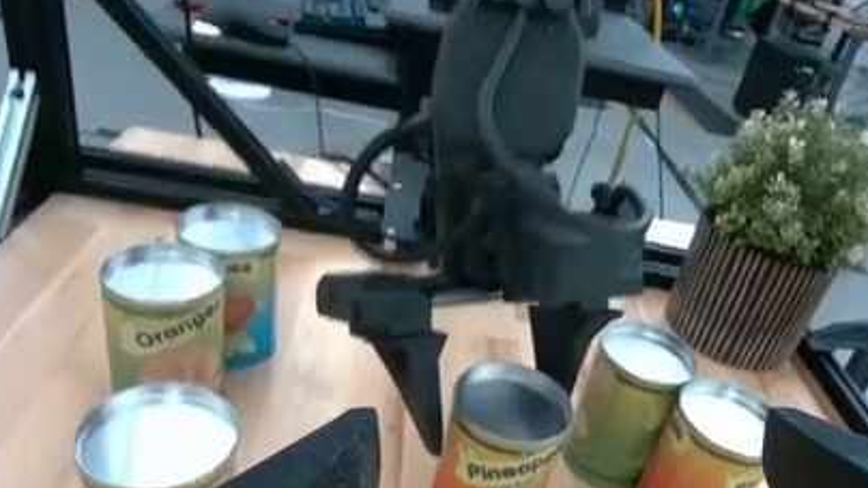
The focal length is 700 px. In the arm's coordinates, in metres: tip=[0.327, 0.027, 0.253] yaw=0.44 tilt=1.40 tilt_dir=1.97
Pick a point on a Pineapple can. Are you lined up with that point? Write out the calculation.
Pineapple can: pixel (503, 458)
Where the gripper would land if it went straight down: below the image
Gap right in the image ~ 0.022 m
Gap up in the image ~ 0.186 m
Image right, in the arm's axes = (cos(yaw), sin(yaw)) = (cos(0.44), sin(0.44)) = (0.905, 0.426)
Image up, in the arm's axes = (-sin(yaw), cos(yaw)) = (-0.426, 0.905)
Move = gap right * image right + gap up * image up = 0.022 * (0.905, 0.426) + 0.186 * (-0.426, 0.905) = (-0.059, 0.178) m
Goal = tip + move = (0.327, 0.027) + (-0.059, 0.178) = (0.268, 0.205) m
Distance to move = sqrt((-0.059)**2 + 0.178**2) = 0.188 m
Lined up (within 0.02 m)? 0.188 >= 0.02, so no
